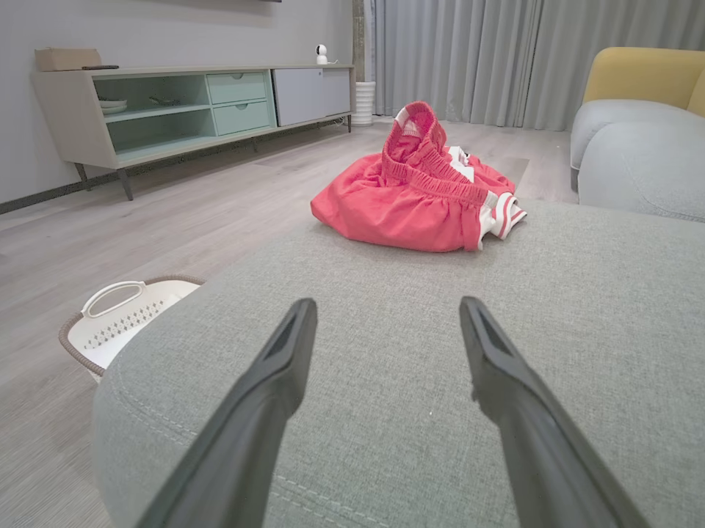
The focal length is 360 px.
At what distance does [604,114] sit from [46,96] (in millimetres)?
2488

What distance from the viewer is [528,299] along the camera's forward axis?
25.9 cm

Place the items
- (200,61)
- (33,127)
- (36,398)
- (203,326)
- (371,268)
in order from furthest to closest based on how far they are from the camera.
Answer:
(200,61) > (33,127) > (36,398) > (371,268) > (203,326)

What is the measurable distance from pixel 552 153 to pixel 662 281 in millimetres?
2563

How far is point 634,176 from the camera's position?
709 mm

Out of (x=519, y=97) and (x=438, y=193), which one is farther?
(x=519, y=97)

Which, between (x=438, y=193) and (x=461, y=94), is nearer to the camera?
(x=438, y=193)

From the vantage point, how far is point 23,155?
1589 mm

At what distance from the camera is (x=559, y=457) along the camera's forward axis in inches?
2.16

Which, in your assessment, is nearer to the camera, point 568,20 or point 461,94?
point 568,20

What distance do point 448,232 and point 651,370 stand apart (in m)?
0.179

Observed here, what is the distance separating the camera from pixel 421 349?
0.232 m

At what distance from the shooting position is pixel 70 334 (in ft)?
2.073

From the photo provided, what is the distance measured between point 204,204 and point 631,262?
1.597 metres

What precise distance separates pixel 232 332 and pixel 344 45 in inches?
146.11

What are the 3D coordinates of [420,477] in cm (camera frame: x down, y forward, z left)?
(10.7, 17.1, -3.4)

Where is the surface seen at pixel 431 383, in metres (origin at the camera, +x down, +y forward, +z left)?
(0.072, 0.210, -0.048)

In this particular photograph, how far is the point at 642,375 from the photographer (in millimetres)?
191

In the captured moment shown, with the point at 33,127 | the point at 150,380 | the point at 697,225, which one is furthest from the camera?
the point at 33,127

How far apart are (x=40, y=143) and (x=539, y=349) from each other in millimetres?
2105

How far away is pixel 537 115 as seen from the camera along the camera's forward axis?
10.919ft

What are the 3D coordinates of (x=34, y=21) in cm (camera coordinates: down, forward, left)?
(-97.9, 150.8, 127.9)

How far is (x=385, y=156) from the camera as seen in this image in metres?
0.377
